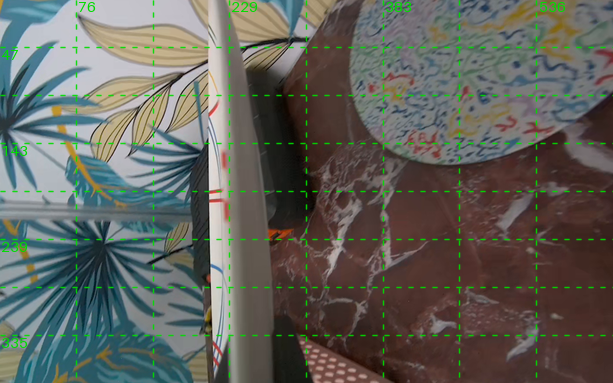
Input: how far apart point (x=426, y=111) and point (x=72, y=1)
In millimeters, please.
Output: about 479 millimeters
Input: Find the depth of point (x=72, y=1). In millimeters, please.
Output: about 348 millimeters
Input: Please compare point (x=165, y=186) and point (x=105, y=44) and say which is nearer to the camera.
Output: point (x=105, y=44)
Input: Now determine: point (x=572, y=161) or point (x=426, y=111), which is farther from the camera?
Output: point (x=426, y=111)
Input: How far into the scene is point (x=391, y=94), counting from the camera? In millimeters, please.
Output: about 340 millimeters
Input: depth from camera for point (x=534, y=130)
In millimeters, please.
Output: about 237 millimeters
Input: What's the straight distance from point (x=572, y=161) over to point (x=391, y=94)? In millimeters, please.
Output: about 161 millimeters
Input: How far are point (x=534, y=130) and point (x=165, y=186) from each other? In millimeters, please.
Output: about 782 millimeters
